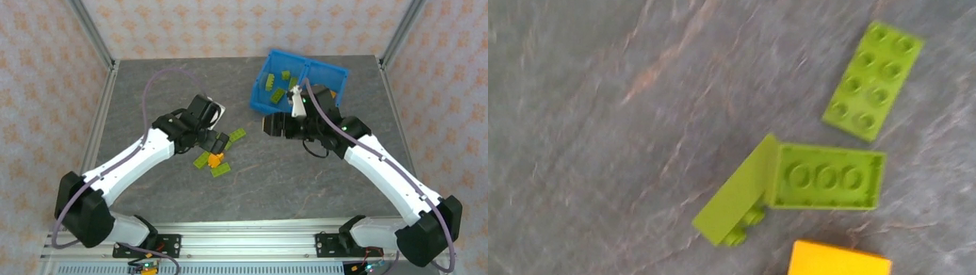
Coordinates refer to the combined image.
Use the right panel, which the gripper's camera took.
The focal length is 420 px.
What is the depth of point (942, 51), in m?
0.239
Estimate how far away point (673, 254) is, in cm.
25.6
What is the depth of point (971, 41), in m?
0.237
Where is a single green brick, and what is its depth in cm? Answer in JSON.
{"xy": [873, 81], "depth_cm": 23.5}
